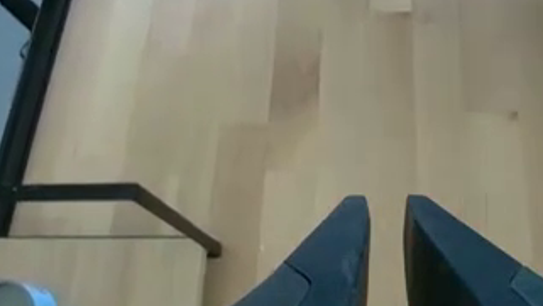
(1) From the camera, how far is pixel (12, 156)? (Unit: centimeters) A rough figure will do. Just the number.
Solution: 57
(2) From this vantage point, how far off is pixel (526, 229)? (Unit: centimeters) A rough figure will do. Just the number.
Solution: 45
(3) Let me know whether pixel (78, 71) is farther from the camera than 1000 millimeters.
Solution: No.
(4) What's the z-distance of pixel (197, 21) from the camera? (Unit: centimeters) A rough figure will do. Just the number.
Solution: 60
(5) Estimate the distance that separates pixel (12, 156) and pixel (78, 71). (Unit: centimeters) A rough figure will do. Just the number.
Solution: 11
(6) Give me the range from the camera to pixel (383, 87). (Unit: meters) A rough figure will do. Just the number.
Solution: 0.53
